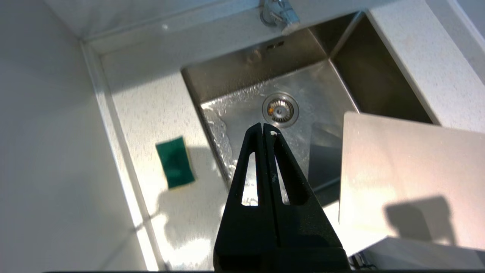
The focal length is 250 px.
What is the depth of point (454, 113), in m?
0.571
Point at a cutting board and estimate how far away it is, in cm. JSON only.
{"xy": [409, 171], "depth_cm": 51.3}
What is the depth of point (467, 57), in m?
0.610
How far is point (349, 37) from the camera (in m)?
0.733
